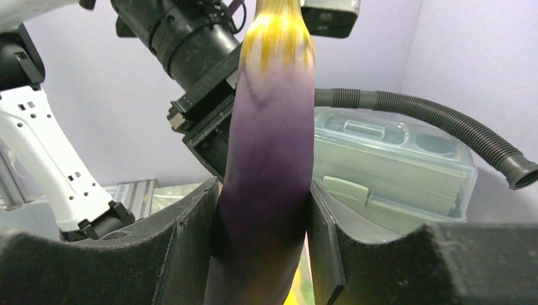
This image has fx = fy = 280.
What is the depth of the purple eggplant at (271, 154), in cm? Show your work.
Actual span ≈ 3.7 cm
Edge pixels: (228, 149), (312, 159)
Apparent span = √((312 - 228)² + (159 - 149)²) = 85 px
Depth = focal length × actual span / apparent span = 280 × 3.7 / 85 = 12.2 cm
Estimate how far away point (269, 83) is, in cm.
10.4
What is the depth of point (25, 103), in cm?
34.9
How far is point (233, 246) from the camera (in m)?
0.12
